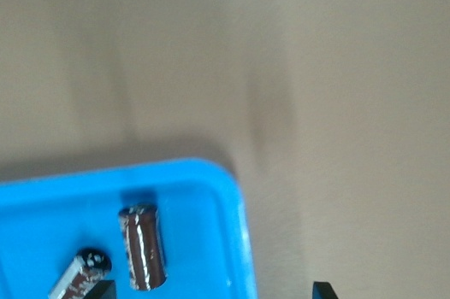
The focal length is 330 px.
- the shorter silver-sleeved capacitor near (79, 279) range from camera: 26.4 centimeters
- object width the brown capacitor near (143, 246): 2.6 centimeters
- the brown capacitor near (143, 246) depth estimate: 24.3 centimeters
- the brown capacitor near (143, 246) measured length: 6.5 centimeters
